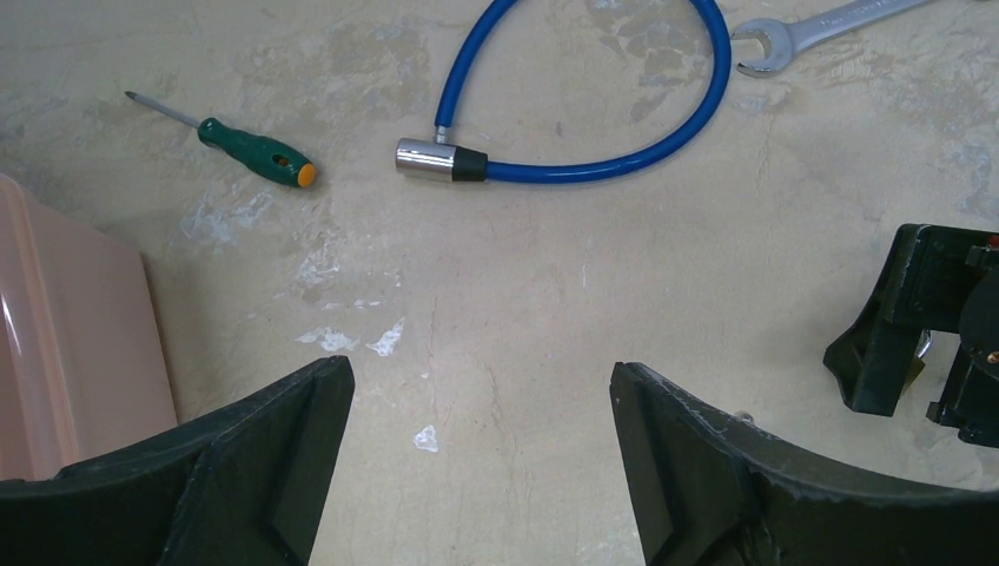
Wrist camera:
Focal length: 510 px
Along the approach axis only, how far from the fingertips to the screwdriver at (x=269, y=158)?
Answer: ~20.7cm
Is the screwdriver at (x=269, y=158) left or right of the robot hand?
Answer: left
